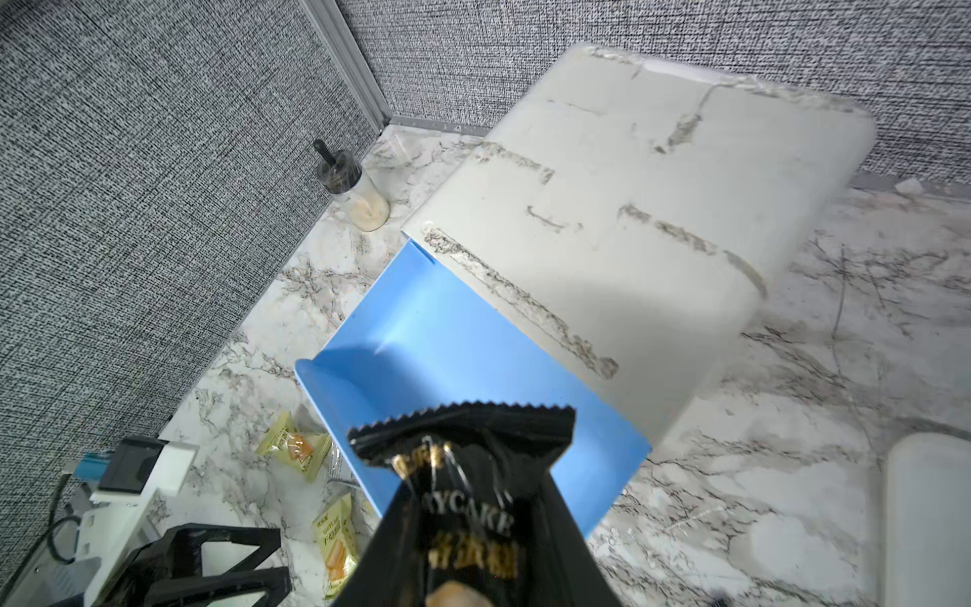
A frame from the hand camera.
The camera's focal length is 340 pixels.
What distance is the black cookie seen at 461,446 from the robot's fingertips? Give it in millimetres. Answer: 27
